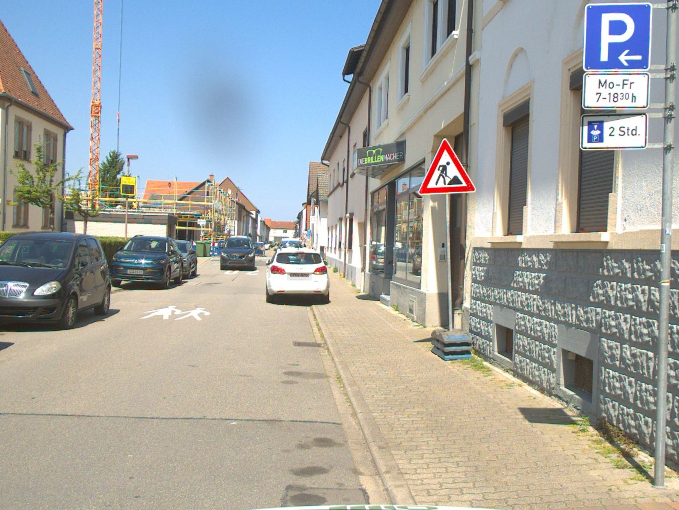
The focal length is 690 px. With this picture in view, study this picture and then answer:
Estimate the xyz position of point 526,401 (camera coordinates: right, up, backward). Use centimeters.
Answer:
(184, -138, -675)

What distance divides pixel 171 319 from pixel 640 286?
35.6ft

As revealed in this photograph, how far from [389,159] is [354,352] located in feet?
24.8

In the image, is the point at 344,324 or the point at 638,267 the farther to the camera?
the point at 344,324

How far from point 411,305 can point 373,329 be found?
197 cm

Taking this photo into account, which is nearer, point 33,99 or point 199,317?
point 199,317

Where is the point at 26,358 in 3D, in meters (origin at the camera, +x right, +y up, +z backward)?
(-4.05, -1.27, -8.91)

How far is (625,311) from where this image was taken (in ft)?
18.3

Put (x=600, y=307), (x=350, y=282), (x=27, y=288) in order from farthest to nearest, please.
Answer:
1. (x=350, y=282)
2. (x=27, y=288)
3. (x=600, y=307)

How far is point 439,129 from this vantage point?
505 inches

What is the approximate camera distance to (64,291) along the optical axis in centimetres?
1183

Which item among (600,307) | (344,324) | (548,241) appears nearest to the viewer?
(600,307)

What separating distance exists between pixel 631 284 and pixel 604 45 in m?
1.97

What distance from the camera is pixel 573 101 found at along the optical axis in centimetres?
684

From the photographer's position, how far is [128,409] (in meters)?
6.40

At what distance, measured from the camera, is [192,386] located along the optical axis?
7507 mm

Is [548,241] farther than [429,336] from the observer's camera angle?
No

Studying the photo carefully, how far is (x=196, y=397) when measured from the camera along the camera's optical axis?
700cm

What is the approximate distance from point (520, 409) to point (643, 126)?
10.1ft

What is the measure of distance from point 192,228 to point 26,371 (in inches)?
1940

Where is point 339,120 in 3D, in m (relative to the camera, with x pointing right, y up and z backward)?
(-0.02, 6.00, -32.00)

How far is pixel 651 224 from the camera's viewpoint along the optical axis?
16.8 ft

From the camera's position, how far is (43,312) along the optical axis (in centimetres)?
1145
